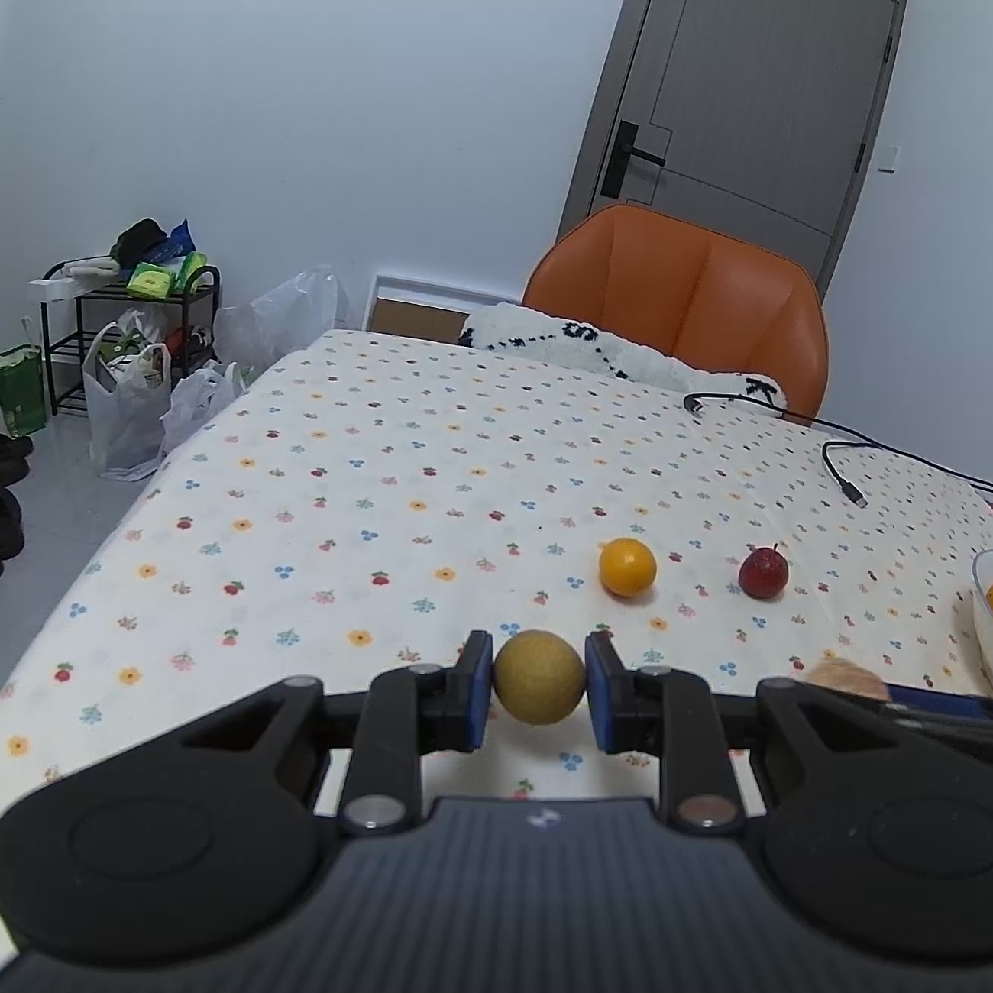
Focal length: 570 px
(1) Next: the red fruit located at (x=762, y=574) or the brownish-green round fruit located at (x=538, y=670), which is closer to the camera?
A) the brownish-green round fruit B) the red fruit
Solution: A
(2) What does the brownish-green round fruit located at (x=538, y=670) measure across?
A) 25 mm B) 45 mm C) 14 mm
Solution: A
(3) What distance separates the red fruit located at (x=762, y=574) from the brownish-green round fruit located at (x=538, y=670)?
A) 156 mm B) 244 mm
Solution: A
